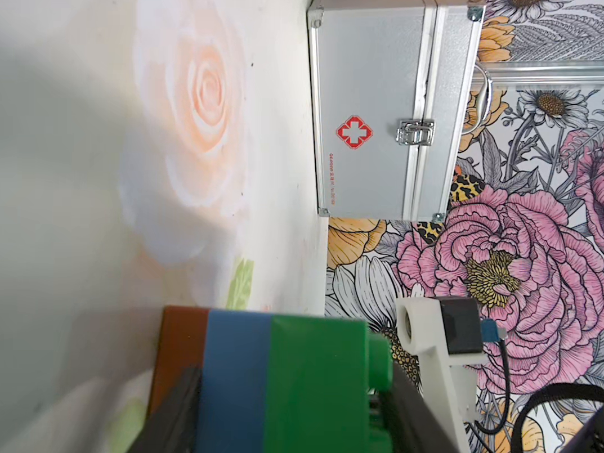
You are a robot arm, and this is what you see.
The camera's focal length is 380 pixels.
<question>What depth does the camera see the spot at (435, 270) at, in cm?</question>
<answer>73.4 centimeters.</answer>
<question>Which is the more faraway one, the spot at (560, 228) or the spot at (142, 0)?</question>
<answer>The spot at (560, 228).</answer>
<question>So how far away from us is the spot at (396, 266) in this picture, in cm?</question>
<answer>74.4 centimeters.</answer>
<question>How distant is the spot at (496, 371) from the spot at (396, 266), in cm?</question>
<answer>22.9 centimeters.</answer>
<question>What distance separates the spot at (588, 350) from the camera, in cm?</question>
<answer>68.4 centimeters.</answer>
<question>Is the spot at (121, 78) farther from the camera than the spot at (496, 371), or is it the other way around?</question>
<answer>The spot at (496, 371).</answer>
